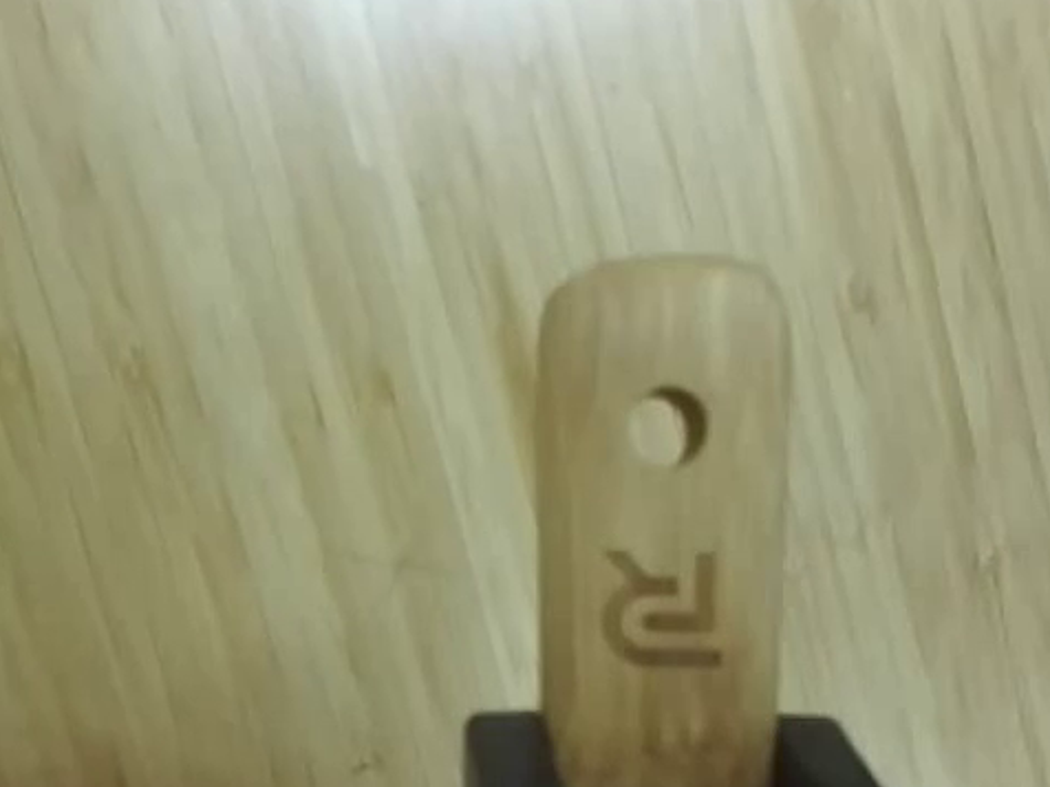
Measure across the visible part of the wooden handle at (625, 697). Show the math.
True span ≈ 2.3 cm
Endpoints: (541, 695), (777, 703)
Span in the image = √((777 - 541)² + (703 - 695)²) = 236 px
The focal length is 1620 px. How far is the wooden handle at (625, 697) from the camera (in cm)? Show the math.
Depth = focal length · true span / span in the image = 1620 · 2.3 / 236 = 15.8 cm
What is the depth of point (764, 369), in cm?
15.6
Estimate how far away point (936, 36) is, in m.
0.335
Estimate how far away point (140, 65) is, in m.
0.328
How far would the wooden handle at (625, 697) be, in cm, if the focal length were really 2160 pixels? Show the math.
Depth = focal length · true span / span in the image = 2160 · 2.3 / 236 = 21.1 cm
